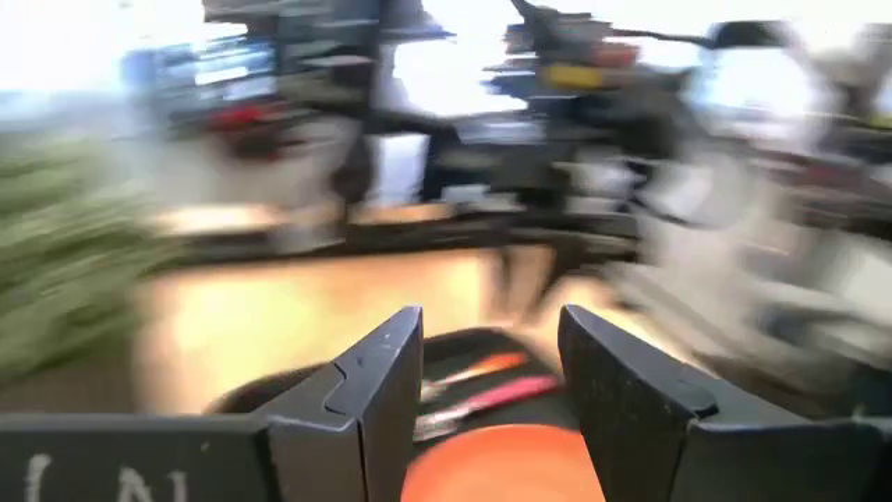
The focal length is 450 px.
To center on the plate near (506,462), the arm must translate right.
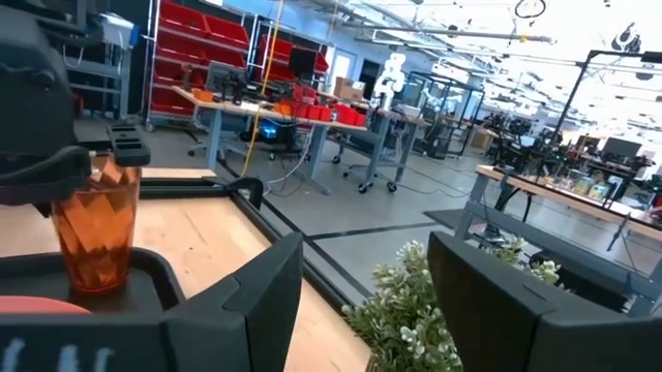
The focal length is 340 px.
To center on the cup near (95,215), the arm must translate left.
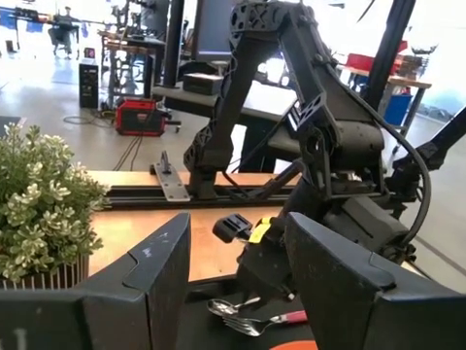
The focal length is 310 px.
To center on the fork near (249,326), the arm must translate right.
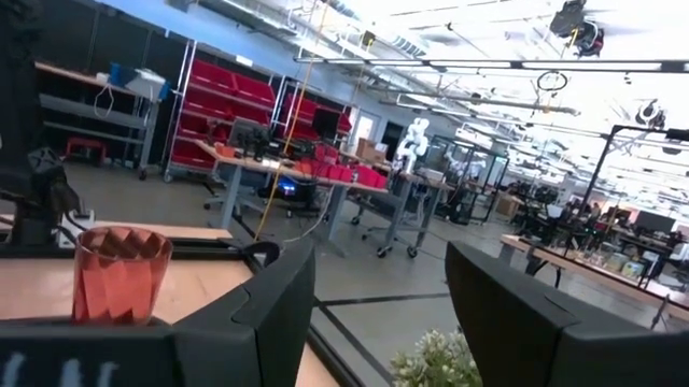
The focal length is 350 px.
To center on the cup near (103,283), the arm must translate left.
